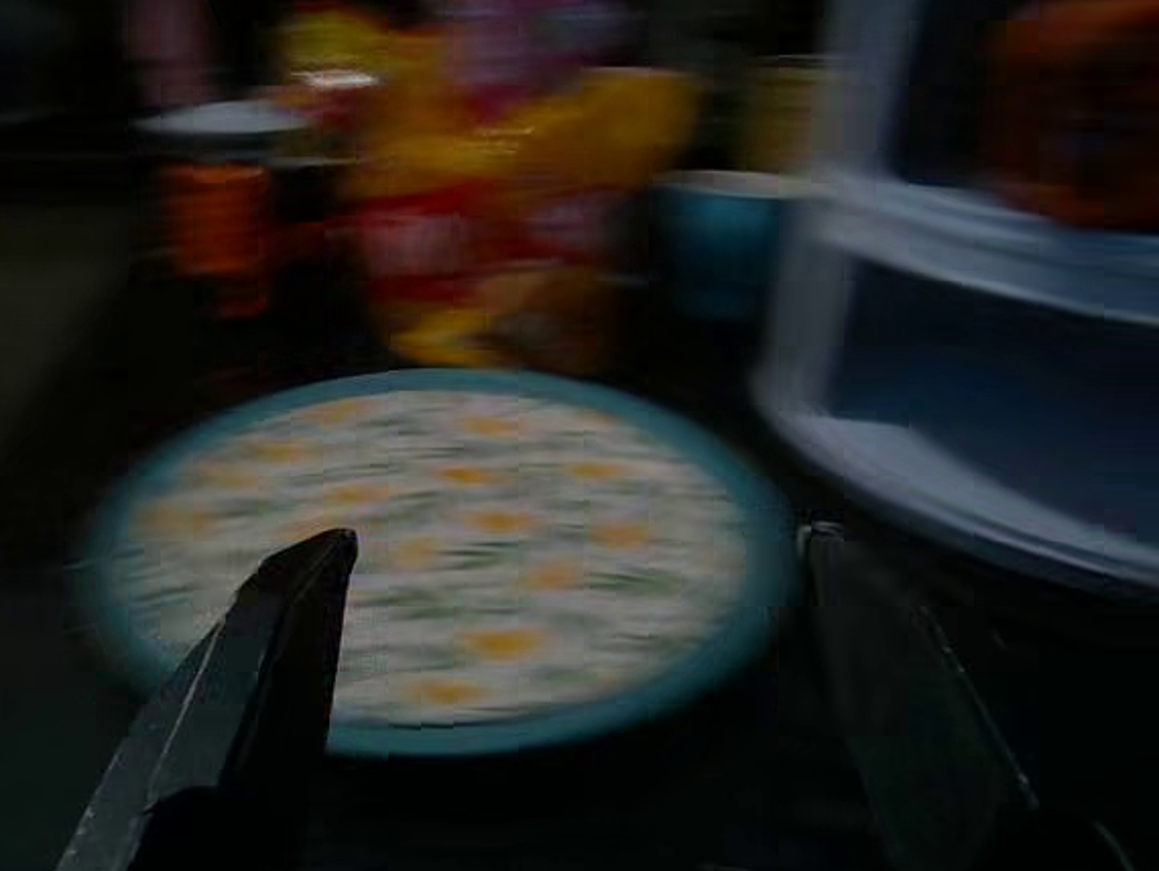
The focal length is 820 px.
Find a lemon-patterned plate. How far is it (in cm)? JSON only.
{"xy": [574, 564], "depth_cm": 25.7}
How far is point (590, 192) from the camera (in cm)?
38.4
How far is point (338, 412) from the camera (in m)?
0.34
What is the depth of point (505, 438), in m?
0.33
